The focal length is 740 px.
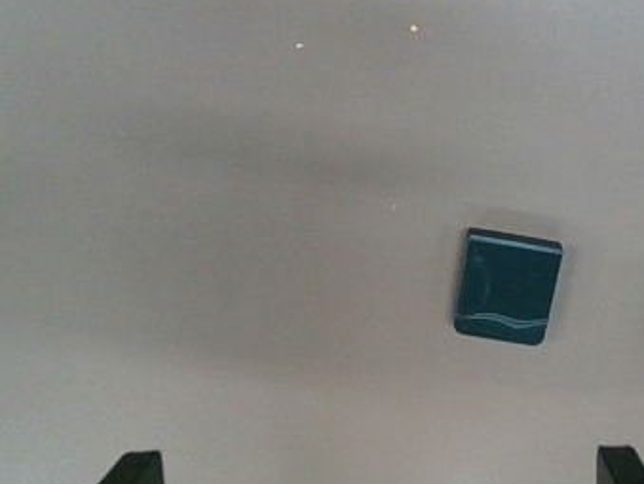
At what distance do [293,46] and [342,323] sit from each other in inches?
8.78

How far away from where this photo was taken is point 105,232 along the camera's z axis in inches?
24.38

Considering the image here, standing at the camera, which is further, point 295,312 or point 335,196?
point 295,312

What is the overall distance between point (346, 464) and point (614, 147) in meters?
0.355

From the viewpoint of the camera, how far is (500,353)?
0.584m

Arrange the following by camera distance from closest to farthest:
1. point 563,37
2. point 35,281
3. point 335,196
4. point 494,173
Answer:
point 563,37 < point 494,173 < point 335,196 < point 35,281

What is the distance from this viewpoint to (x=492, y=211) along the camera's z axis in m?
0.542

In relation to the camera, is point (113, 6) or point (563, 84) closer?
point (563, 84)

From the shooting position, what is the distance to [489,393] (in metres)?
0.600

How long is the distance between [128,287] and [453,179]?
0.283 m

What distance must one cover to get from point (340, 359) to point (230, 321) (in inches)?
3.76

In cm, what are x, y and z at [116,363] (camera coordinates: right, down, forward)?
(-17.2, 10.3, 66.5)

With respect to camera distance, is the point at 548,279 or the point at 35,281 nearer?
the point at 548,279

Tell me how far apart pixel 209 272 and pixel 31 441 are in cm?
25.3

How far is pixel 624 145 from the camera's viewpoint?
50.1 cm

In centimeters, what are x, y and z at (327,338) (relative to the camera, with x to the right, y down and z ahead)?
(0.6, 7.9, 61.3)

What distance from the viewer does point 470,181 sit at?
0.537m

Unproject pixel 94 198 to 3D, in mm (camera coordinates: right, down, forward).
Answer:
(-177, -36, 609)

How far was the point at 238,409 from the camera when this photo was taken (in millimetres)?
657

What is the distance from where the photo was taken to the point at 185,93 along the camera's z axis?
0.560m

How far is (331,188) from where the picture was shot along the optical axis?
0.563 meters

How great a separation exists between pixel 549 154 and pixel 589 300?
0.402ft

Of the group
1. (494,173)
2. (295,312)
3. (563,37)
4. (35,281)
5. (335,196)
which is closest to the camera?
(563,37)
